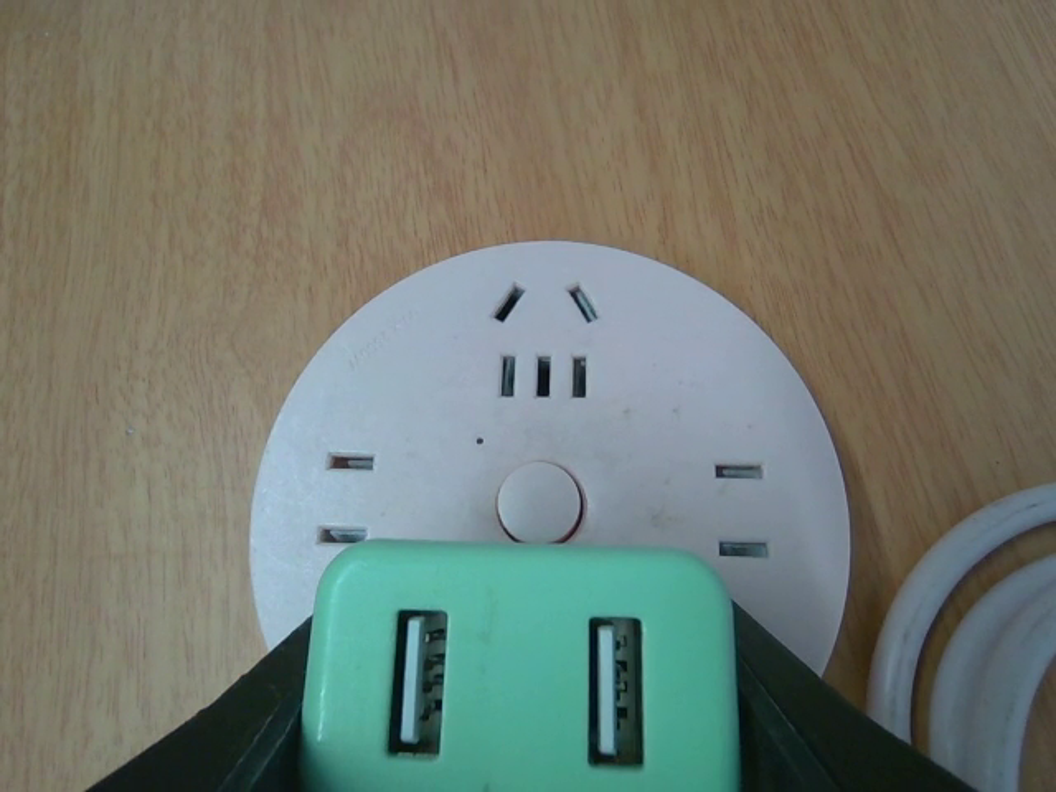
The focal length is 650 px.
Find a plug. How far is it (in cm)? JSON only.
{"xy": [474, 667], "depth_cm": 5.9}
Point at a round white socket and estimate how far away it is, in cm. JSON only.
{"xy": [533, 391], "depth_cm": 11.5}
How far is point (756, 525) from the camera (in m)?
0.105
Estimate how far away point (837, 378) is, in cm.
14.0
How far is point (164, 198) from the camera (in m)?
0.170
